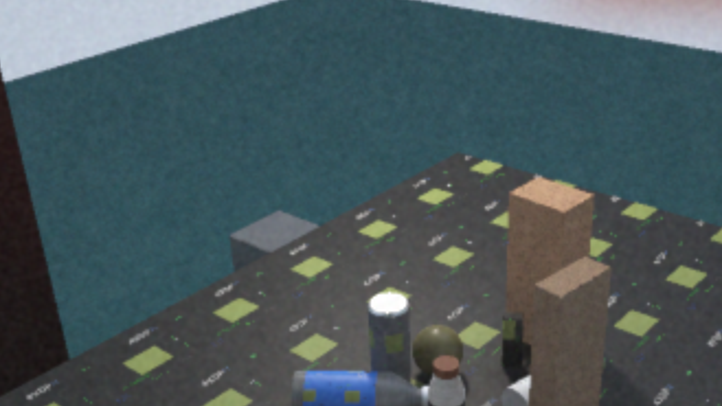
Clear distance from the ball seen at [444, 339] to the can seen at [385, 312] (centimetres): 1.0
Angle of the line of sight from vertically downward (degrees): 64
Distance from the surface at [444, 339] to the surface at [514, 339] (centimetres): 9.8
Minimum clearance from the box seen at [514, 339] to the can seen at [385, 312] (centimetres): 12.9
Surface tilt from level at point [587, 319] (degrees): 90
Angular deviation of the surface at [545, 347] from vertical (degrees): 0
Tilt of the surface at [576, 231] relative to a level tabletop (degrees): 90
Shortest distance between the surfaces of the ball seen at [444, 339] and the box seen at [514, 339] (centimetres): 5.3
